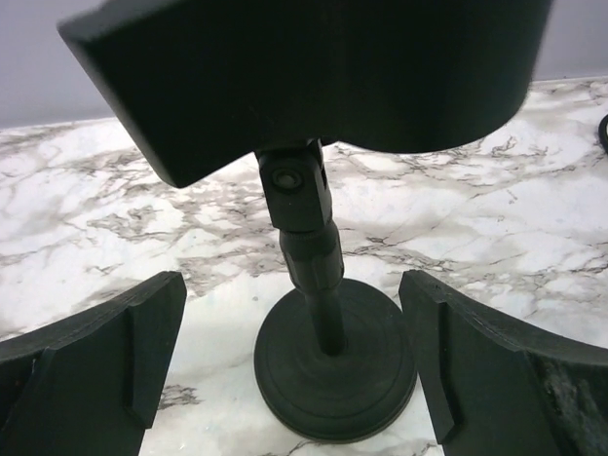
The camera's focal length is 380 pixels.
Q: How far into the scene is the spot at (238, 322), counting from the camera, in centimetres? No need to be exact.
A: It's about 29 centimetres away.
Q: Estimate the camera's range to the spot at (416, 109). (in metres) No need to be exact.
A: Around 0.08 metres.
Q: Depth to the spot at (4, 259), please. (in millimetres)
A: Around 359 millimetres.
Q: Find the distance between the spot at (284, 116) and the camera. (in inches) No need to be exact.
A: Looks like 3 inches.
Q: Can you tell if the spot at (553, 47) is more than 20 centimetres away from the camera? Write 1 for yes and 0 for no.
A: 1
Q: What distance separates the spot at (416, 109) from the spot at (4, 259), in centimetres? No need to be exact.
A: Straight line: 42 centimetres.
